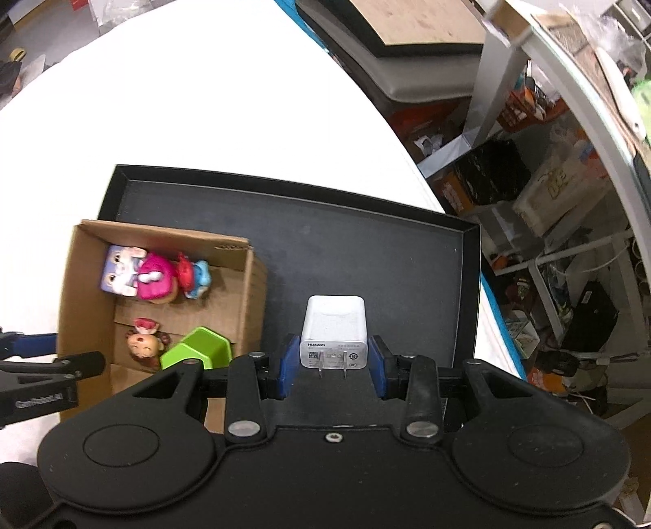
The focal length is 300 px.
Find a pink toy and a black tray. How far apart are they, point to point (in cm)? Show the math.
Pink toy: at (157, 274), depth ≈ 20.6 cm
Black tray: at (412, 261), depth ≈ 32.9 cm
Offset in the image plane ≈ 22.3 cm
Depth offset = 32.9 - 20.6 = 12.3 cm
Distance = √(offset in the image plane² + depth offset²) = √(22.3² + 12.3²) = 25.5 cm
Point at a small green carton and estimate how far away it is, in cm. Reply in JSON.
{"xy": [206, 346], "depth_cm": 22.3}
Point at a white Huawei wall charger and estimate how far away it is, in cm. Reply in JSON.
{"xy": [333, 338], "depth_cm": 13.1}
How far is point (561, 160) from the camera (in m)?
0.43
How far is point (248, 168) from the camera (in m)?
0.32
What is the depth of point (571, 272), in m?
0.58
